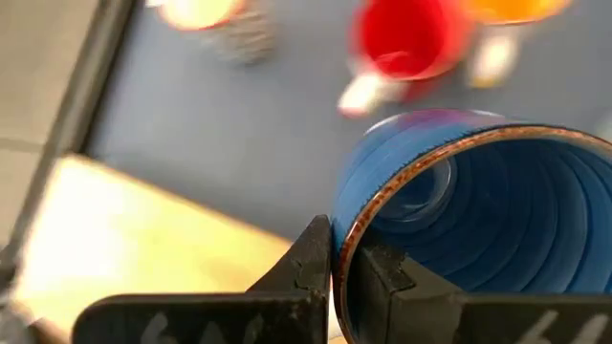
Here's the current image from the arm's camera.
> If you stretched a string from the spot at 120,308 straight to the spot at 222,161, how long would it be?
36.9 cm
> Along the viewing direction, how far away is the spot at 322,117?
36.8 cm
> Let me know the depth of the spot at 489,269.
12.4 cm
> Please report the distance between the lens and the spot at 222,161.
39.2 cm
> Find the distance between the spot at 107,47 and the spot at 426,59.
42.0 cm
> Would the spot at 426,59 be farther from the viewpoint than the spot at 352,100? (Y/N)
N
> The spot at 107,47: how much farther than the spot at 120,308?
39.0 cm
> Judging from the image, how far is the spot at 352,100 from the spot at 322,117?
7.3 cm
